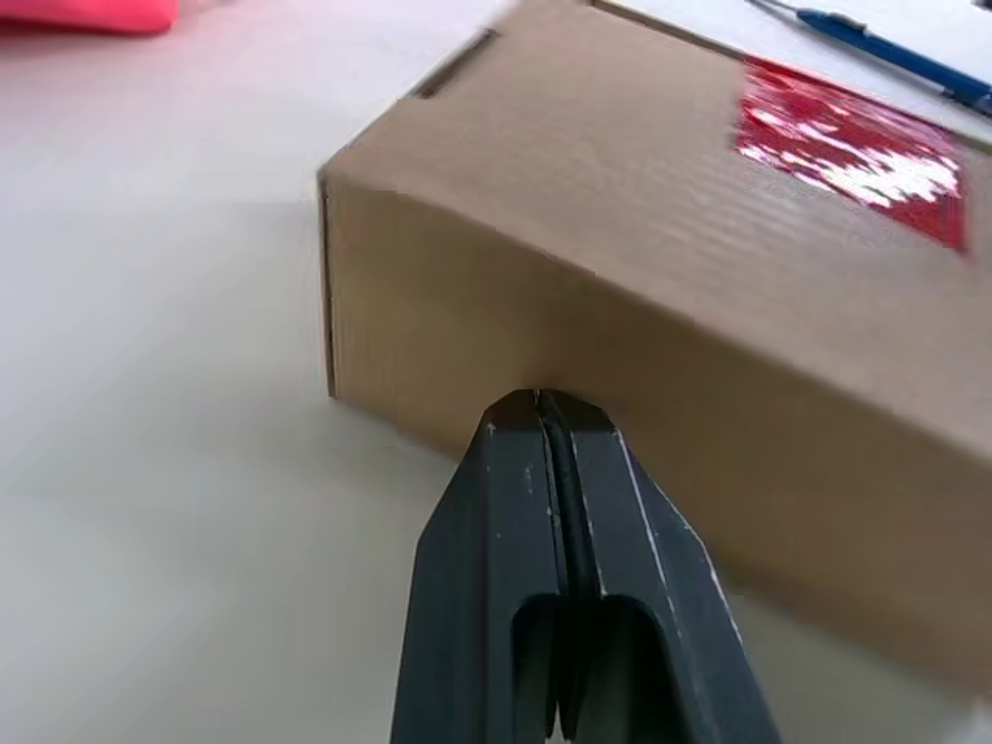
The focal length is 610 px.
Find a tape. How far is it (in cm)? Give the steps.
Pixel: (851, 143)
Opposite edges: (741, 97), (961, 196)
Apparent size = √((961 − 741)² + (196 − 97)²) = 241 px
Physical size ≈ 4.6 cm
Distance = focal length × physical size / apparent size = 610 × 4.6 / 241 = 11.6 cm
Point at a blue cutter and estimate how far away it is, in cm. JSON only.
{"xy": [870, 42], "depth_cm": 30.0}
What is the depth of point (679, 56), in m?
0.134
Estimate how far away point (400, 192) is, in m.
0.083
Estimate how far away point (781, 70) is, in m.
0.139
